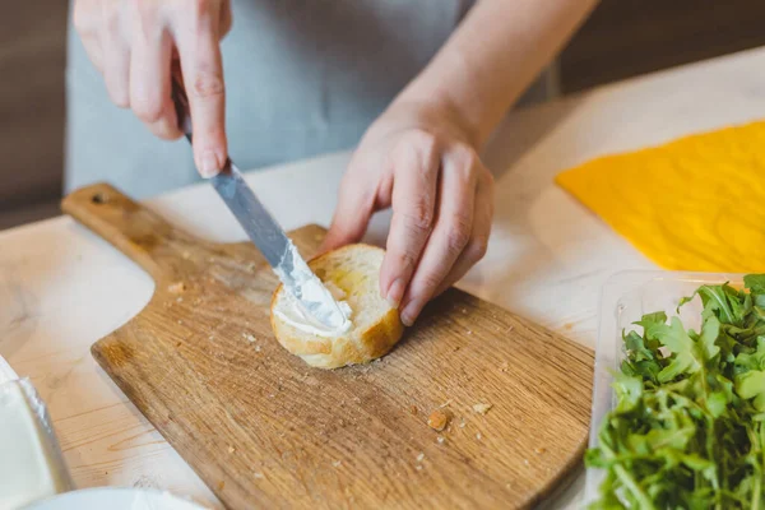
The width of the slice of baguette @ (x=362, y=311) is 7.0 cm.
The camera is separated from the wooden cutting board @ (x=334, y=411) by 56.8 cm.
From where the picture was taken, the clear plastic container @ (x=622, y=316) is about 57.8 cm away.
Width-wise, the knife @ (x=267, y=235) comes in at 1.6 cm.
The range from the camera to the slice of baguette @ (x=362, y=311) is 60.5 cm.
